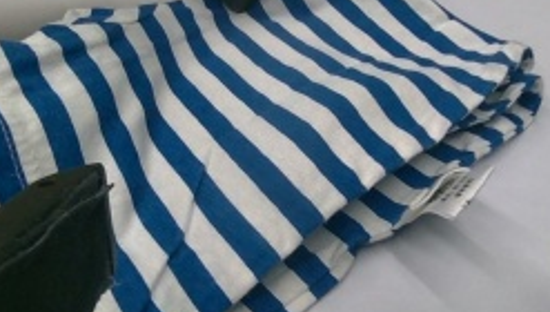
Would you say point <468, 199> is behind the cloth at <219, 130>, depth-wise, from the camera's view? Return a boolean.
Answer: false
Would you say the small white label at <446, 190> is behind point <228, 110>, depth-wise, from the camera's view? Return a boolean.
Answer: false
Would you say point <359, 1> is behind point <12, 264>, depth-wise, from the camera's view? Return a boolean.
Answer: true
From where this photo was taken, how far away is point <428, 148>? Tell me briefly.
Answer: 0.182 metres.
